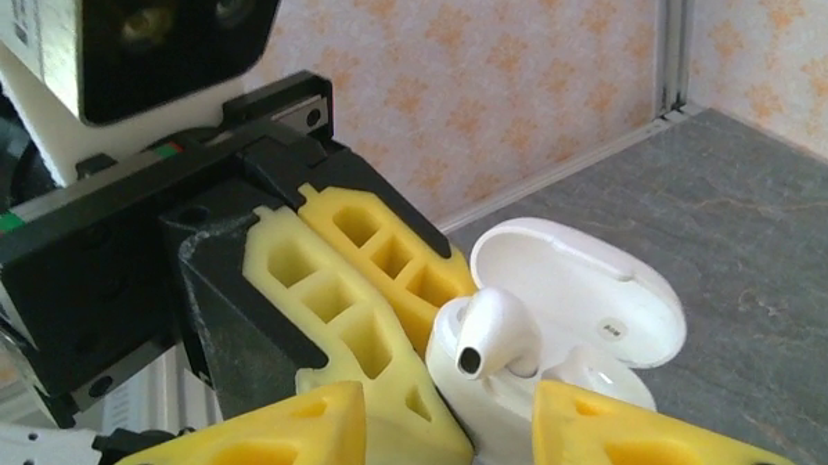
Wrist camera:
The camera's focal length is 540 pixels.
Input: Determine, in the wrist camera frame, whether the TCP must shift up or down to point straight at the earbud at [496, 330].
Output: Up, toward the earbud at [496, 330].
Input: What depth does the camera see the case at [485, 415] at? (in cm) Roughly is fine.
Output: About 10 cm.
